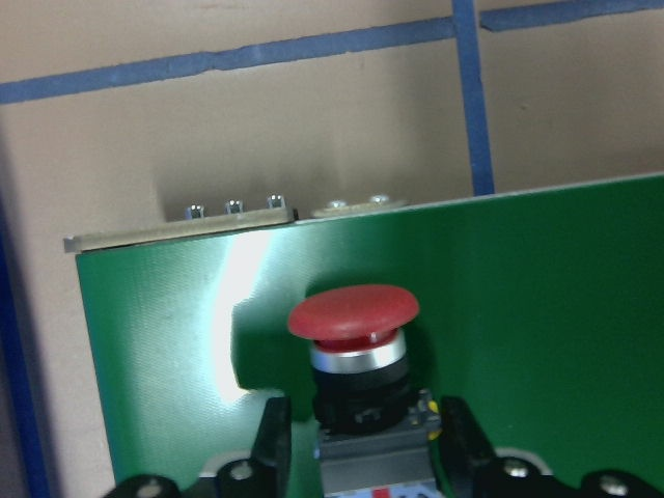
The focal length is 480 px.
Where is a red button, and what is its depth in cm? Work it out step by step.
Location: (358, 311)
Endpoints: (288, 324), (418, 307)
Span in pixels = √((418 − 288)² + (324 − 307)²) = 131 px
True span ≈ 4.0 cm
Depth = focal length × true span ÷ span in pixels = 480 × 4.0 ÷ 131 = 14.7 cm
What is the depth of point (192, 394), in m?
0.170
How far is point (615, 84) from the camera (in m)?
0.227
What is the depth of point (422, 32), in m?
0.226
